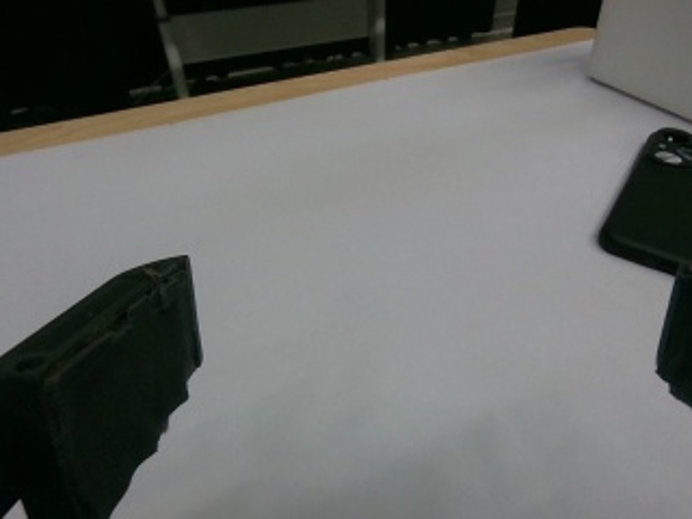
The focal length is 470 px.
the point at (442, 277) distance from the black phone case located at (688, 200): 0.17 metres.
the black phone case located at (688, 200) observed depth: 0.27 metres.
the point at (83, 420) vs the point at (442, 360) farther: The point at (442, 360).
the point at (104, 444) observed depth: 0.07 metres.
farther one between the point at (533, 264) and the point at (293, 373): The point at (533, 264).
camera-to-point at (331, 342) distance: 0.21 metres.
